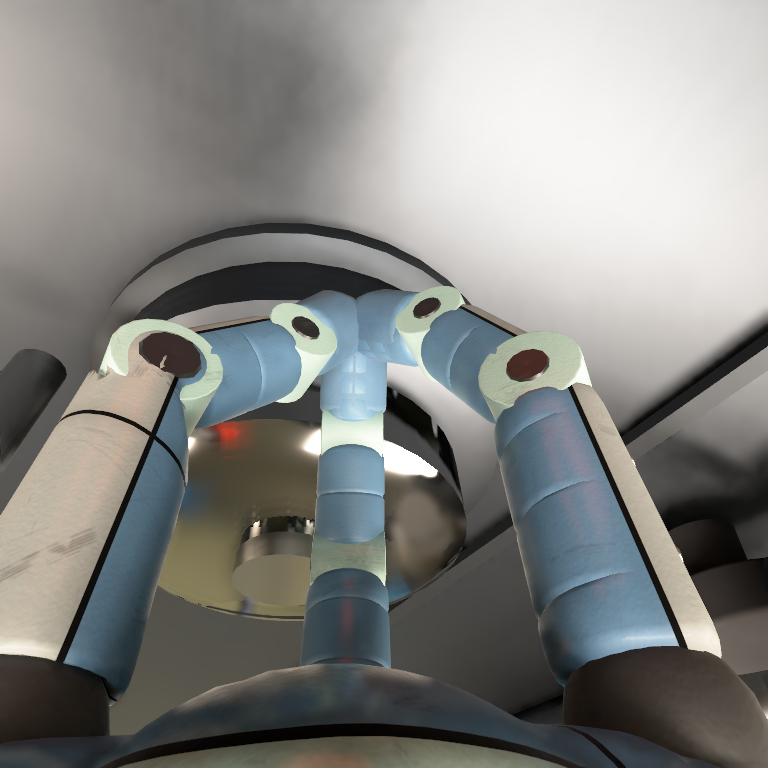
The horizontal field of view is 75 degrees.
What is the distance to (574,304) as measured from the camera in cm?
24.3

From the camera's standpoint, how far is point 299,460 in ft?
0.57

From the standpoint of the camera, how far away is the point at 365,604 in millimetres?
108

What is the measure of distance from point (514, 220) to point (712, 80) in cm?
8.2

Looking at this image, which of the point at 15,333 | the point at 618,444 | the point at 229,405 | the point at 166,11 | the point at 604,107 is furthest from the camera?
the point at 15,333

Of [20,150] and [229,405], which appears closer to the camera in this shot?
[229,405]

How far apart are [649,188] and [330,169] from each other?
0.433 ft

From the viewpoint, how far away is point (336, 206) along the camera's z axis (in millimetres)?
207

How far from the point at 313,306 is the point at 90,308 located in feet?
0.56

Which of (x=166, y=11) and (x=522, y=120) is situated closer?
(x=166, y=11)

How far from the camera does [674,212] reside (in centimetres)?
21.4

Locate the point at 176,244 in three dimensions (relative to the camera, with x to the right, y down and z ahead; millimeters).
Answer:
(-90, -60, 215)

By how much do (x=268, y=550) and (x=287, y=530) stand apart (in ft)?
0.03

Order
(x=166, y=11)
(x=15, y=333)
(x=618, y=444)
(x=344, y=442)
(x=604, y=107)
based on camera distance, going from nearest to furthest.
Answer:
(x=618, y=444), (x=344, y=442), (x=166, y=11), (x=604, y=107), (x=15, y=333)

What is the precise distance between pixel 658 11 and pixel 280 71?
13.0cm

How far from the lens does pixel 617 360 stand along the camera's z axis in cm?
26.8

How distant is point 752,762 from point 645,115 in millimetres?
209

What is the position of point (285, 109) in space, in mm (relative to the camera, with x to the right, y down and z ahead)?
(-36, -101, 182)

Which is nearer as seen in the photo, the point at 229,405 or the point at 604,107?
the point at 229,405

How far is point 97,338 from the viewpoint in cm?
23.3

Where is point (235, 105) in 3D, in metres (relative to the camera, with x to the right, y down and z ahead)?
(-0.054, -0.101, 0.181)

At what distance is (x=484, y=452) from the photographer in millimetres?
241

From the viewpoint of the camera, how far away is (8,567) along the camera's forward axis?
0.05 meters
